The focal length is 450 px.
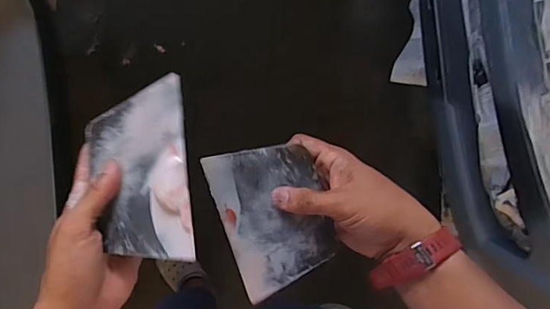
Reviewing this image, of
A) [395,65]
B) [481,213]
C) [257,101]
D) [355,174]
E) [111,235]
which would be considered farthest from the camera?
[257,101]

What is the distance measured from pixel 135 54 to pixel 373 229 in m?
1.236

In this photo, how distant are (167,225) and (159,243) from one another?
0.62 inches

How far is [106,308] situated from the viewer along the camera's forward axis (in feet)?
1.177

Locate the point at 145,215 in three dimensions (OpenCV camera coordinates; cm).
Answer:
(-10.5, 4.9, 35.1)

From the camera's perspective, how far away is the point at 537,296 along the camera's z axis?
0.910m

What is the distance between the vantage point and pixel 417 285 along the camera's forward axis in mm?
401

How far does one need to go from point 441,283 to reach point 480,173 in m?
0.658

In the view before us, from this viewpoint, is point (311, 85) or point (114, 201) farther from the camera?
point (311, 85)

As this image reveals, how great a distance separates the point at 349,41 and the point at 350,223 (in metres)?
1.053

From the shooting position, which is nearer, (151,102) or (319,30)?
(151,102)

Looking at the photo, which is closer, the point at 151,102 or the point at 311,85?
the point at 151,102

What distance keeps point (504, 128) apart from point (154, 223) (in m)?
0.731

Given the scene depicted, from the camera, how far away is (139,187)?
1.171 ft

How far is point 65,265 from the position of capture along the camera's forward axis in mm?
326

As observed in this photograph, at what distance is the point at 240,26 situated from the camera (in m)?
1.428

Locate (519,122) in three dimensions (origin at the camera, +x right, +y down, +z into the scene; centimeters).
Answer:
(41.3, -5.4, 83.6)

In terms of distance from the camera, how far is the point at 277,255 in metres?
0.431

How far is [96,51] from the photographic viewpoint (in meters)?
1.408

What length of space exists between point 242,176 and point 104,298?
161mm

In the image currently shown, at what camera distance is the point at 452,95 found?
1025 mm

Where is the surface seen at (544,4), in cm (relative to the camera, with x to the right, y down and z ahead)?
(41.8, -23.6, 78.0)

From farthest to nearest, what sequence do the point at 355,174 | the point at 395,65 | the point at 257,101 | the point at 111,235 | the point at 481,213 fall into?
the point at 257,101 > the point at 395,65 > the point at 481,213 > the point at 355,174 > the point at 111,235
